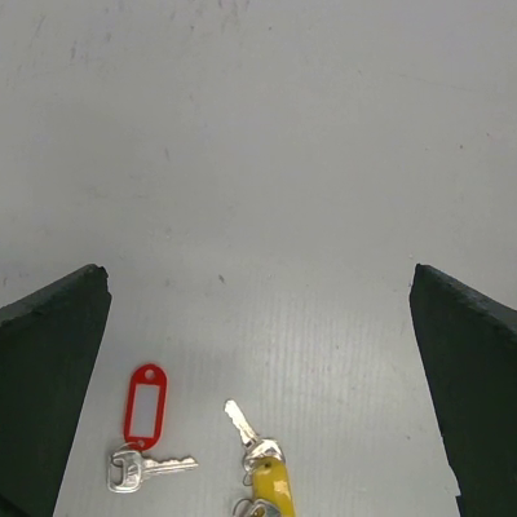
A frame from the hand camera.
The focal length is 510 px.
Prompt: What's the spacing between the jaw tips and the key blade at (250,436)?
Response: about 20.5 centimeters

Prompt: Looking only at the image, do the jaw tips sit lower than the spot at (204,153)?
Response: yes

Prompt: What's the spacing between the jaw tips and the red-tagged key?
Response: about 19.4 centimeters

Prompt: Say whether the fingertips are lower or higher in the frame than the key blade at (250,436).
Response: higher

